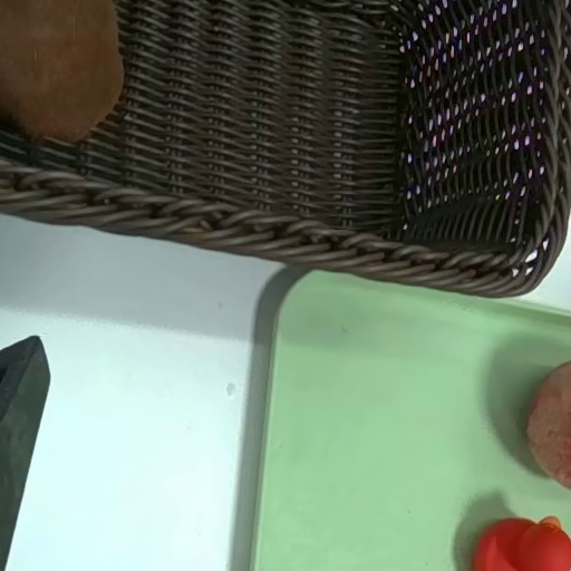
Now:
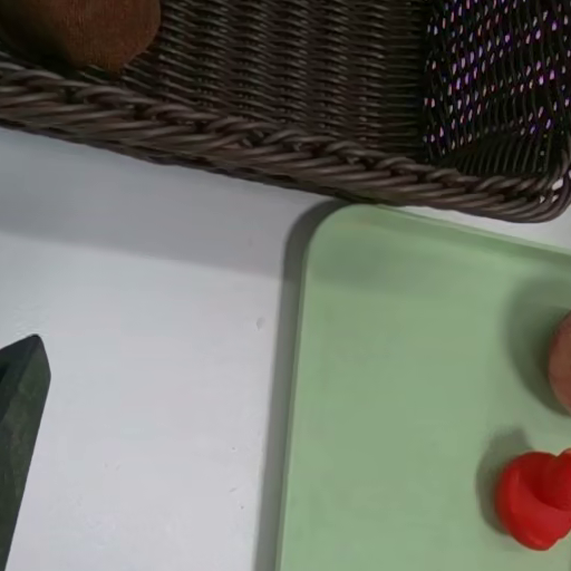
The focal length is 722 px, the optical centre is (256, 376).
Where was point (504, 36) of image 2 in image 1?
[480, 95]
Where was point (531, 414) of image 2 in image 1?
[510, 477]
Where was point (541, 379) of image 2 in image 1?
[520, 441]
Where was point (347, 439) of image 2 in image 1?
[319, 508]
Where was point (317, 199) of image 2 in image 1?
[287, 265]
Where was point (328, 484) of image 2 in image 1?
[299, 555]
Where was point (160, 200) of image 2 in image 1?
[126, 263]
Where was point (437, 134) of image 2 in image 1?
[414, 191]
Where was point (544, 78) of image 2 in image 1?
[519, 143]
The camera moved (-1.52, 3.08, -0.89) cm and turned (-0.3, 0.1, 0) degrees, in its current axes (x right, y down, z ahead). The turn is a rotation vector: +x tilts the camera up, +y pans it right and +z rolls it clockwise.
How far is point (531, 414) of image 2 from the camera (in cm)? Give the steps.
In image 1: (510, 477)
Lens distortion: small
Without the rotation = (510, 477) rotated by (0.3, -0.1, 0) degrees = (508, 473)
Disparity in y = 473 − 414 = 59 px
Pixels from centre = 473 − 376 = 97 px
Depth = (focal length × move down − pixels from centre × move ahead) ÷ disparity = (722 × 3.08 − 97 × (-0.89)) ÷ 59 = (2223.76 − (-86.33)) ÷ 59 = 2310.09 ÷ 59 = 39.2 cm
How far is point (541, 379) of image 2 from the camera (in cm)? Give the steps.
In image 1: (520, 441)
Lens distortion: small
Without the rotation = (520, 441) rotated by (0.3, -0.1, 0) degrees = (518, 437)
Disparity in y = 437 − 379 = 58 px
Pixels from centre = 437 − 376 = 61 px
Depth = (focal length × move down − pixels from centre × move ahead) ÷ disparity = (722 × 3.08 − 61 × (-0.89)) ÷ 58 = (2223.76 − (-54.29)) ÷ 58 = 2278.05 ÷ 58 = 39.3 cm
